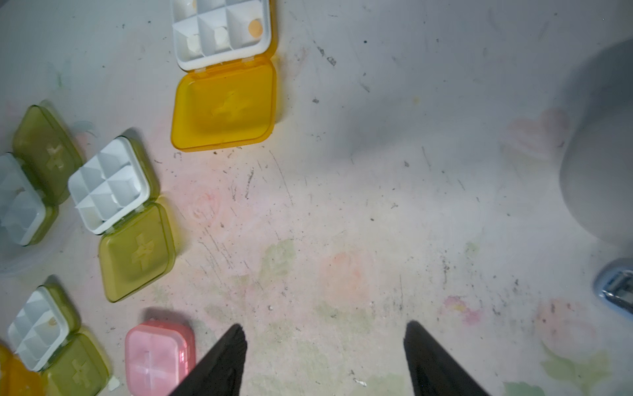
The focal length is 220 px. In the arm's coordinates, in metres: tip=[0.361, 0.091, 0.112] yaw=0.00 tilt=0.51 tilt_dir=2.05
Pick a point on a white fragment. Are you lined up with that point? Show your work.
White fragment: at (113, 378)
Spot straight below the gripper: (349, 264)
Gap right in the image ≈ -0.283 m
Gap up in the image ≈ -0.148 m
Image right, in the arm's axes = (cos(yaw), sin(yaw)) = (cos(0.00), sin(0.00)) = (1.000, 0.000)
Image up, in the arm's axes = (-sin(yaw), cos(yaw)) = (0.000, 1.000)
Move = gap right × image right + gap up × image up = -0.283 × (1.000, 0.000) + (-0.148) × (0.000, 1.000) = (-0.283, -0.148) m
Target = tip + move = (0.361, 0.091) + (-0.283, -0.148) = (0.078, -0.057) m
Distance to move = √((-0.283)² + (-0.148)²) = 0.319 m
Lined up (within 0.02 m)? 0.319 ≥ 0.02, so no
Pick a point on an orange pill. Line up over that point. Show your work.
Orange pill: at (256, 29)
Spot straight below the gripper: (349, 264)
Gap right in the image ≈ -0.075 m
Gap up in the image ≈ 0.185 m
Image right, in the arm's axes = (cos(yaw), sin(yaw)) = (cos(0.00), sin(0.00)) = (1.000, 0.000)
Image up, in the arm's axes = (-sin(yaw), cos(yaw)) = (0.000, 1.000)
Move = gap right × image right + gap up × image up = -0.075 × (1.000, 0.000) + 0.185 × (0.000, 1.000) = (-0.075, 0.185) m
Target = tip + move = (0.361, 0.091) + (-0.075, 0.185) = (0.286, 0.276) m
Distance to move = √((-0.075)² + 0.185²) = 0.200 m
Lined up to begin with (within 0.02 m)? 0.200 ≥ 0.02, so no
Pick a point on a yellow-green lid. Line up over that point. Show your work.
Yellow-green lid: at (137, 250)
Spot straight below the gripper: (349, 264)
Gap right in the image ≈ -0.220 m
Gap up in the image ≈ 0.002 m
Image right, in the arm's axes = (cos(yaw), sin(yaw)) = (cos(0.00), sin(0.00)) = (1.000, 0.000)
Image up, in the arm's axes = (-sin(yaw), cos(yaw)) = (0.000, 1.000)
Move = gap right × image right + gap up × image up = -0.220 × (1.000, 0.000) + 0.002 × (0.000, 1.000) = (-0.220, 0.002) m
Target = tip + move = (0.361, 0.091) + (-0.220, 0.002) = (0.141, 0.093) m
Distance to move = √((-0.220)² + 0.002²) = 0.220 m
Lined up to begin with (within 0.02 m)? 0.220 ≥ 0.02, so no
